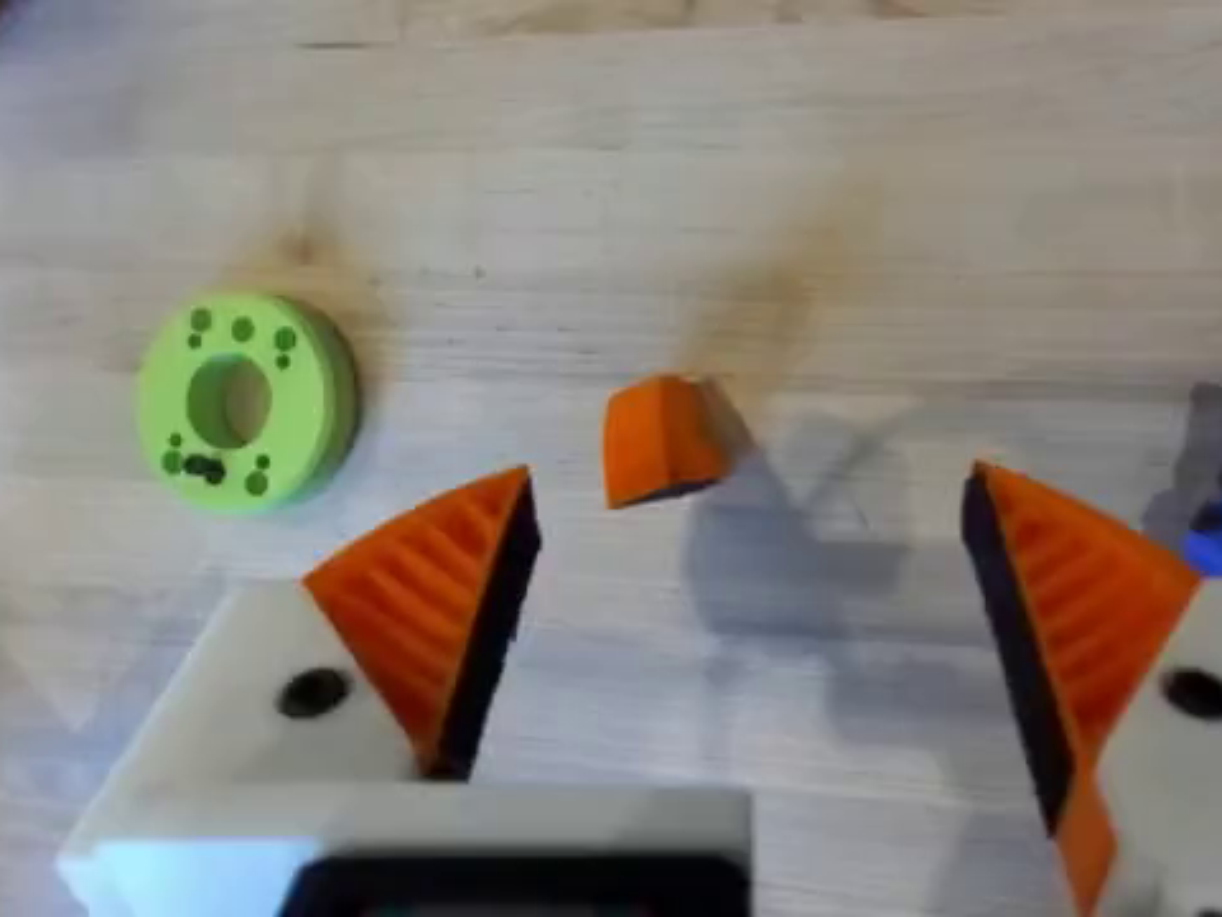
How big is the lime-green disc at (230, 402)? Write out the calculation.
Actual span ≈ 9.1 cm
Edge pixels: (138, 402), (355, 402)
Span in pixels = 355 − 138 = 217 px
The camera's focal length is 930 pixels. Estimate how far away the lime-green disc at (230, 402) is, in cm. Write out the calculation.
Distance = focal length × actual span ÷ span in pixels = 930 × 9.1 ÷ 217 = 39.0 cm
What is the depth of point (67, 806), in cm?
40.2
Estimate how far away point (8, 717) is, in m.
0.408
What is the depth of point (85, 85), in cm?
40.5
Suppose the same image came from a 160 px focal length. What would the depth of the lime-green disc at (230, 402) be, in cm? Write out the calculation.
Distance = focal length × actual span ÷ span in pixels = 160 × 9.1 ÷ 217 = 6.7 cm
